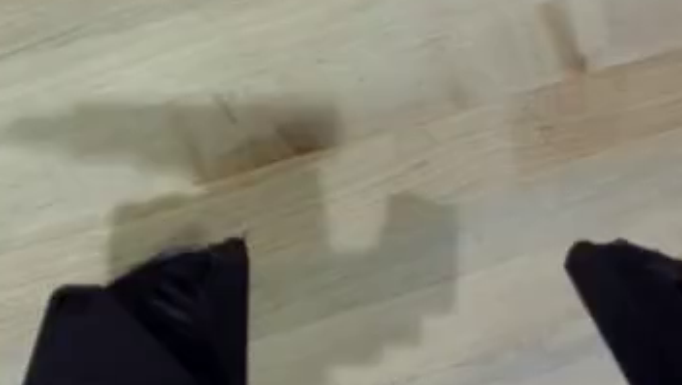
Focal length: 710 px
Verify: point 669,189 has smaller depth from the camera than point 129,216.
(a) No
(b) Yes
(a)
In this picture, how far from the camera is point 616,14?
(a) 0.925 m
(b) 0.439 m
(b)
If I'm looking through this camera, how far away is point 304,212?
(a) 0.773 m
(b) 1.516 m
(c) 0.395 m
(c)
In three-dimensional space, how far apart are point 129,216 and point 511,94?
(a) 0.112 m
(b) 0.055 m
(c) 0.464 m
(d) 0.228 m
(d)
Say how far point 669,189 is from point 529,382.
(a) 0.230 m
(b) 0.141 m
(b)
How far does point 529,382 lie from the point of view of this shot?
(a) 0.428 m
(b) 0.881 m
(a)
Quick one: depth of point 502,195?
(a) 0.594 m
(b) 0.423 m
(b)
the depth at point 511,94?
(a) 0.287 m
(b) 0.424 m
(b)
